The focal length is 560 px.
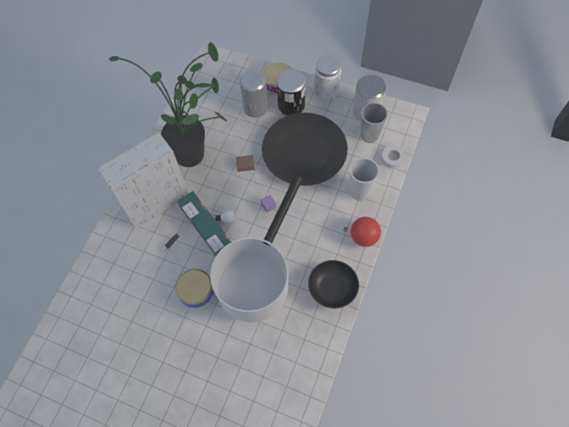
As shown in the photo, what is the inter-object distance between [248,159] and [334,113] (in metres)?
0.272

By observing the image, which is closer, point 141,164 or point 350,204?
point 141,164

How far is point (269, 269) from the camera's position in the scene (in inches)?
51.94

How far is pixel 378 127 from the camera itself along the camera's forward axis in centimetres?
139.4

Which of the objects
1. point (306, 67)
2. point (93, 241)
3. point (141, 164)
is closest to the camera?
point (141, 164)

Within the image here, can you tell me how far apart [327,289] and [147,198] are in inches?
18.40

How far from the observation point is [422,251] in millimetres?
2239

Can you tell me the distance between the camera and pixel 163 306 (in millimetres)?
1290

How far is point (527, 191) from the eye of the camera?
234.3 cm

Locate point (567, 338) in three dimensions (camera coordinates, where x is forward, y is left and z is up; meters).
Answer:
(2.083, -1.027, -0.454)

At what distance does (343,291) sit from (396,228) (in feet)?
3.434

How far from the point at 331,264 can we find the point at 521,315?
1154 mm

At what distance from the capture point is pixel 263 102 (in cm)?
146.6

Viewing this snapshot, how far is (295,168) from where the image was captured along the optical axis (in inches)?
56.55

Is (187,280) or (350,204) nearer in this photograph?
(187,280)

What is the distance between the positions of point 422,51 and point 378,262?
36.38 inches

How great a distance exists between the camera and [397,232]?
7.465ft

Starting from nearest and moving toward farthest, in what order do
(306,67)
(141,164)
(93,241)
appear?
(141,164), (93,241), (306,67)

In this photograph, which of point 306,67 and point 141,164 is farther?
point 306,67

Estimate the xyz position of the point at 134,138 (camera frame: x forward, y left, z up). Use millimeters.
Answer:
(2497, 673, 335)

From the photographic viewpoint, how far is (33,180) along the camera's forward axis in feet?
7.923

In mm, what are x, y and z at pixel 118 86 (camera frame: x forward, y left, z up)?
(2624, 784, 596)

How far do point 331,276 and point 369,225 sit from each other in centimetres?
14.7
